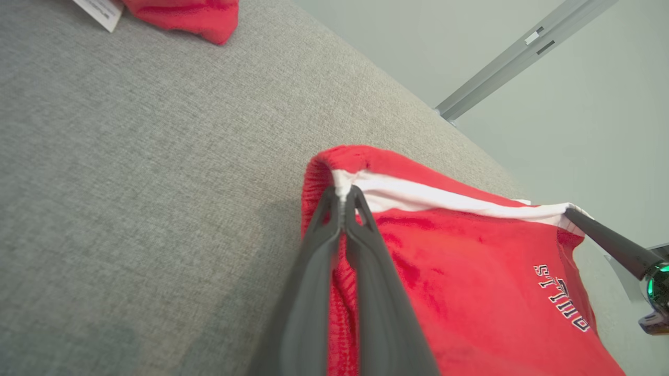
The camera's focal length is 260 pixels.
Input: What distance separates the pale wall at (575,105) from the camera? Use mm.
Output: 539 mm
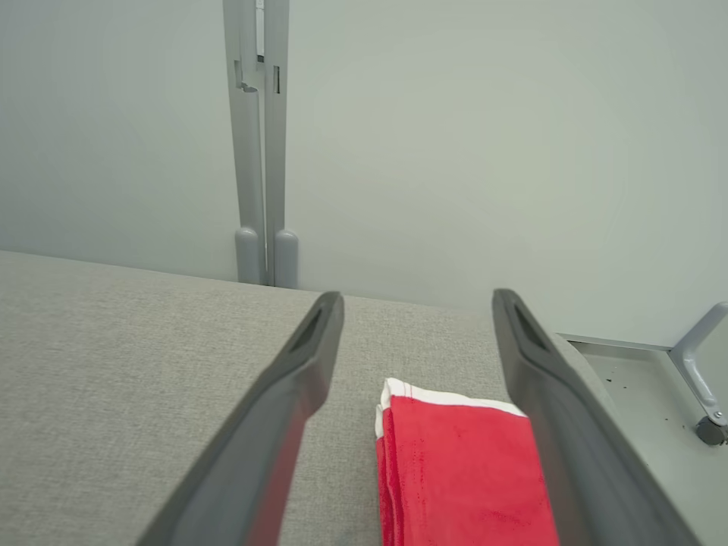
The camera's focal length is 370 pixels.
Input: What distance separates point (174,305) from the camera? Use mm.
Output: 332 mm
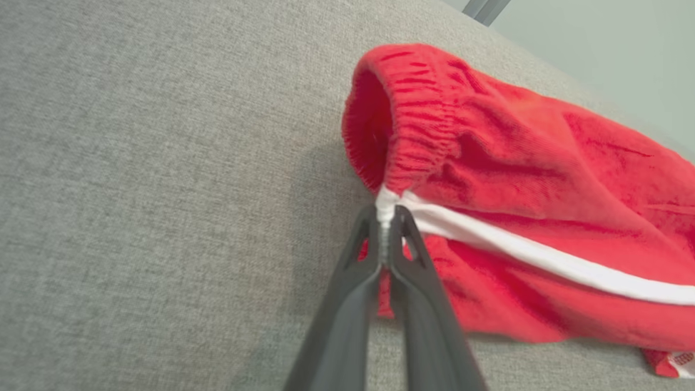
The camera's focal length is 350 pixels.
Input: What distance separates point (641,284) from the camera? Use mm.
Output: 149 mm
